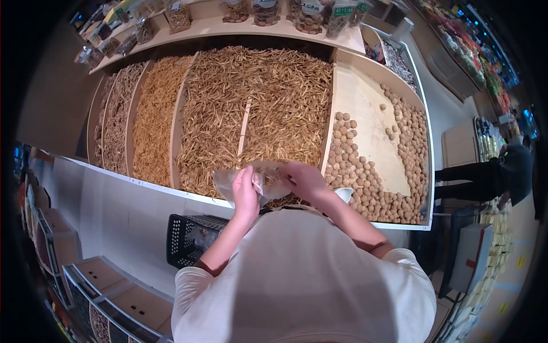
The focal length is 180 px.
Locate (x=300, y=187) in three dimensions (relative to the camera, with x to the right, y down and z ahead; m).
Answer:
(0.048, 0.019, 0.425)

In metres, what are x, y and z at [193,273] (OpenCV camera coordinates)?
(-0.198, 0.213, 0.318)

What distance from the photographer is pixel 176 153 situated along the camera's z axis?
628 mm

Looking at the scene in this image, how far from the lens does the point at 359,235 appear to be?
0.40m

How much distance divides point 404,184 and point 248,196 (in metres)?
0.79

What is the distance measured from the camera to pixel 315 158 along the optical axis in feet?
2.10

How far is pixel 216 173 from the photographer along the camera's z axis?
56.9cm

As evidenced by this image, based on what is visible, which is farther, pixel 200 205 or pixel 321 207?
pixel 200 205

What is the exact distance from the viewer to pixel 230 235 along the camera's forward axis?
400mm

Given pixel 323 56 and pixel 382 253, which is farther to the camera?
pixel 323 56

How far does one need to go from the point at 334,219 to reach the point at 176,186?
0.64 metres

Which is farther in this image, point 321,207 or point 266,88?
point 266,88

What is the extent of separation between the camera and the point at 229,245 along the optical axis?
397 mm

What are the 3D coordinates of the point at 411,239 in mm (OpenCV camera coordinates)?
(1486, 689, 1490)

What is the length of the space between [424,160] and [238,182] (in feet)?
3.26

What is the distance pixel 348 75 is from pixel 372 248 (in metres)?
0.69

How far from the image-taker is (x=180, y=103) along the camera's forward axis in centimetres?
57.7

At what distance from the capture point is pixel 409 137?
71.9 centimetres

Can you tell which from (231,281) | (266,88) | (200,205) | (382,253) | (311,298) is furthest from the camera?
(200,205)

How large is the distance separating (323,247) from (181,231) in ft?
3.87

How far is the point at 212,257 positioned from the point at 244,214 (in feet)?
0.48

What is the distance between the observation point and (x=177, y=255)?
1019 mm

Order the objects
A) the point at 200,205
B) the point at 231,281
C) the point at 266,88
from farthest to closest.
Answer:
the point at 200,205 → the point at 266,88 → the point at 231,281
